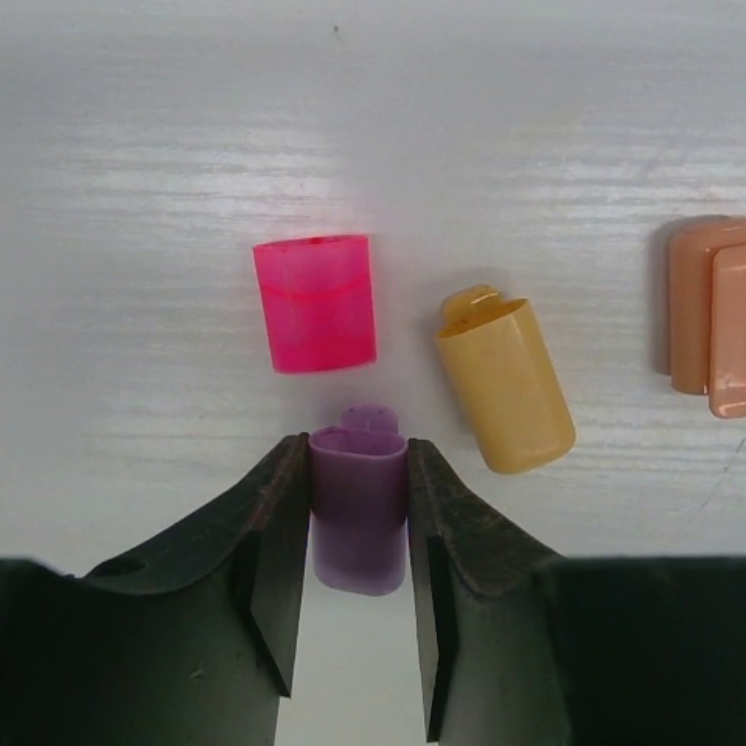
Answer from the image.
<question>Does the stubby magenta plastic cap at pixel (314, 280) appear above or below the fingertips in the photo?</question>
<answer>In the photo, the stubby magenta plastic cap at pixel (314, 280) is above the fingertips.</answer>
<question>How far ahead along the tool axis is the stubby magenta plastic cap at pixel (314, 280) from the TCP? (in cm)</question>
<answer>Looks like 2.4 centimetres.</answer>
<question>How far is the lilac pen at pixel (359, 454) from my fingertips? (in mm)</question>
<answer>About 16 millimetres.</answer>
